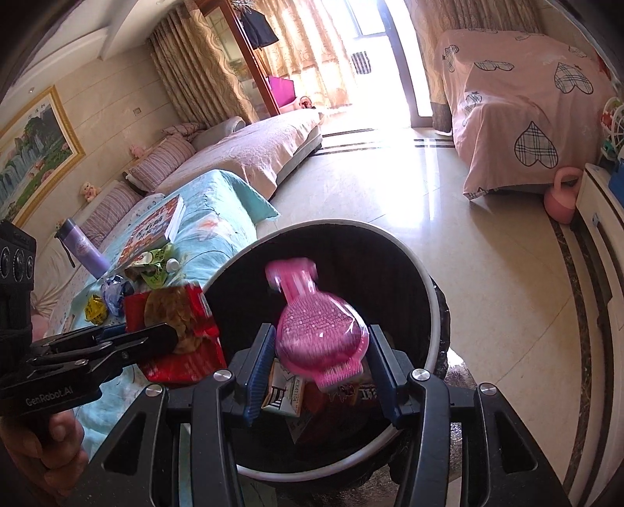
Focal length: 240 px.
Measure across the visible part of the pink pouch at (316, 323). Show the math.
Real size ≈ 4.2 cm
Endpoints: (276, 329), (360, 318)
Apparent size = √((360 - 276)² + (329 - 318)²) = 85 px
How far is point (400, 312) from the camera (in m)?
0.176
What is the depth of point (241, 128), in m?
1.898
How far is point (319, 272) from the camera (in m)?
0.236
